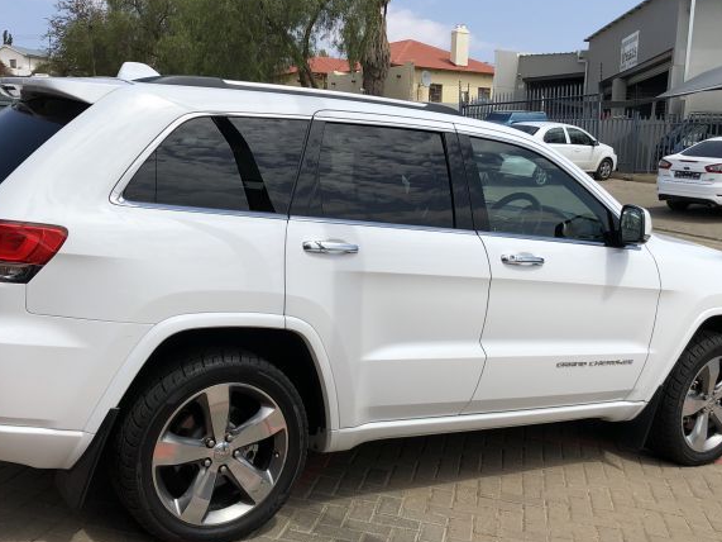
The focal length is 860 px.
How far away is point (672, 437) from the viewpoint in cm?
480

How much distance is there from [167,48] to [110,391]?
1245 inches

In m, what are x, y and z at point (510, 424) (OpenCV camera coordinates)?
(0.73, 0.76, 4.27)

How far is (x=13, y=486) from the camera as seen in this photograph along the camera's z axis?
153 inches

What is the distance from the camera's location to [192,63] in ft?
99.0

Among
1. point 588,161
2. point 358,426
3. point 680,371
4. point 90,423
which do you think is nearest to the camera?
point 90,423

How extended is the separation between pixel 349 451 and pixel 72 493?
1.86 meters

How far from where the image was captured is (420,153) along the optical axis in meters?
3.96

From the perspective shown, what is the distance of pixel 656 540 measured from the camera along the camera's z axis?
13.1ft

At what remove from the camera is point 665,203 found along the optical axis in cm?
2147

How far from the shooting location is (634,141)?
2827cm

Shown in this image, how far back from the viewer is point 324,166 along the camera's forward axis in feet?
12.0

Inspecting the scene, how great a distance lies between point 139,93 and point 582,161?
22.9 metres

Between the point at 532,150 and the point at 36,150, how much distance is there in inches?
91.6

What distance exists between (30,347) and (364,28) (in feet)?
81.3

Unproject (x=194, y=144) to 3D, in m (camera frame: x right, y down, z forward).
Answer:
(-0.66, -0.49, 3.38)

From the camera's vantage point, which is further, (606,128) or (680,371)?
(606,128)

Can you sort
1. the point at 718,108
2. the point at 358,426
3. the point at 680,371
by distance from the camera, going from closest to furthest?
1. the point at 358,426
2. the point at 680,371
3. the point at 718,108

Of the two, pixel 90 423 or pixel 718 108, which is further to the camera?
pixel 718 108

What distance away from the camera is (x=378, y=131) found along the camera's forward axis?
152 inches

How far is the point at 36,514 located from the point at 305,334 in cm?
145

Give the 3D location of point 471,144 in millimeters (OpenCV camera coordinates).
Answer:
(512, -587, 4095)

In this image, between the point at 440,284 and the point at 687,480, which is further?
the point at 687,480
